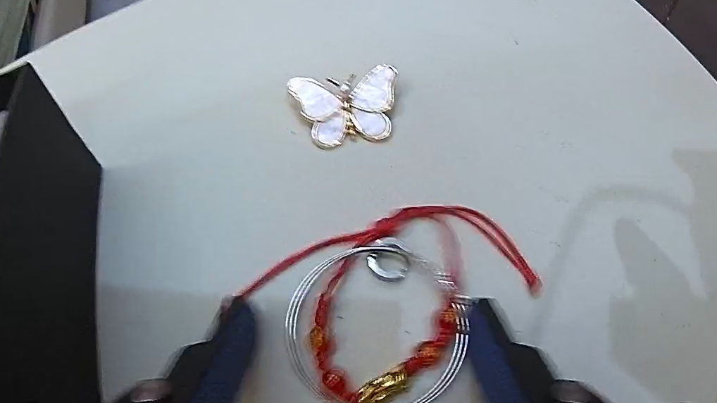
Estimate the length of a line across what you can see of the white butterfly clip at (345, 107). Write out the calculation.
Physical size ≈ 3.4 cm
Edge pixels: (302, 114), (394, 100)
Size in pixels = √((394 − 302)² + (114 − 100)²) = 93 px
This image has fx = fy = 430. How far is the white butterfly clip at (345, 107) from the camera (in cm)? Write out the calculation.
Depth = focal length × physical size / size in pixels = 430 × 3.4 / 93 = 15.7 cm
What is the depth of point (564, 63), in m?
0.171
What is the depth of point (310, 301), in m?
0.124
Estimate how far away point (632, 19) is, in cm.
18.9
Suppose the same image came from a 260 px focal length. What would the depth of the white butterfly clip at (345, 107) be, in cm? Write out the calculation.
Depth = focal length × physical size / size in pixels = 260 × 3.4 / 93 = 9.5 cm
